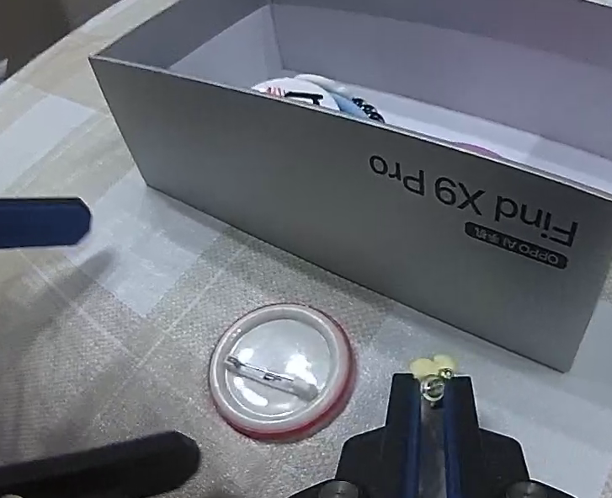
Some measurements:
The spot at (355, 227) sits 13.7 cm from the camera.
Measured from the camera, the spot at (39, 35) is 50.3 cm away.
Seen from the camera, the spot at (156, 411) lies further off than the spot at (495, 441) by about 5.5 cm.
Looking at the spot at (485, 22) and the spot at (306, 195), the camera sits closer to the spot at (306, 195).
